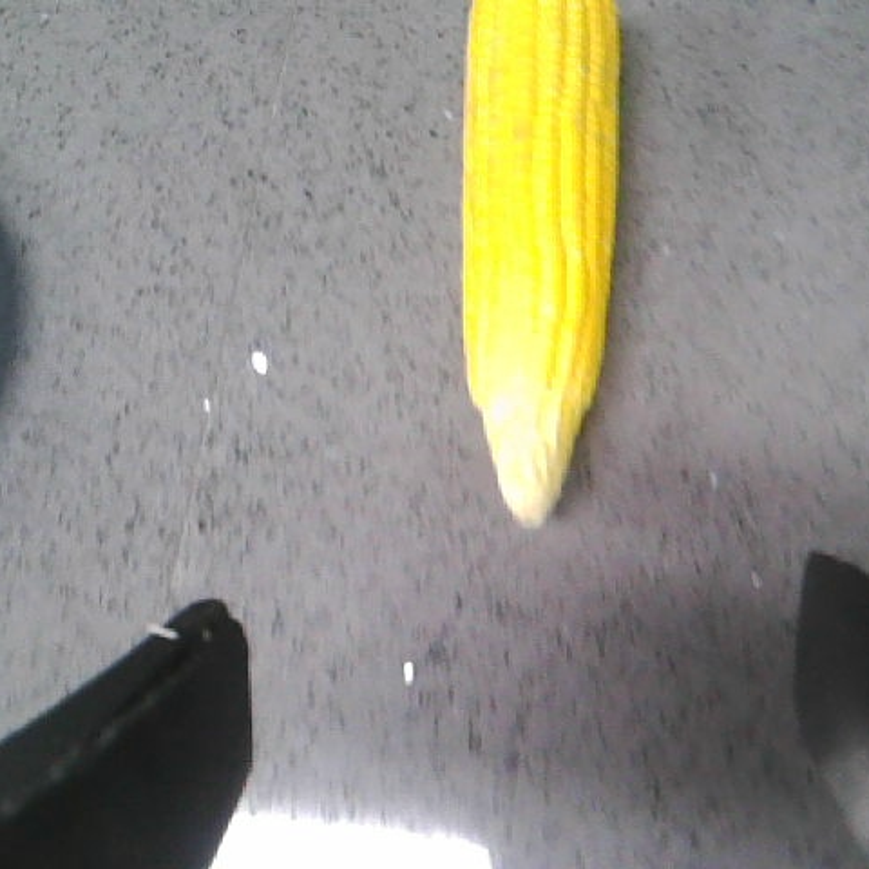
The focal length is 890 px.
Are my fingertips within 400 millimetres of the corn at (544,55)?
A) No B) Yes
B
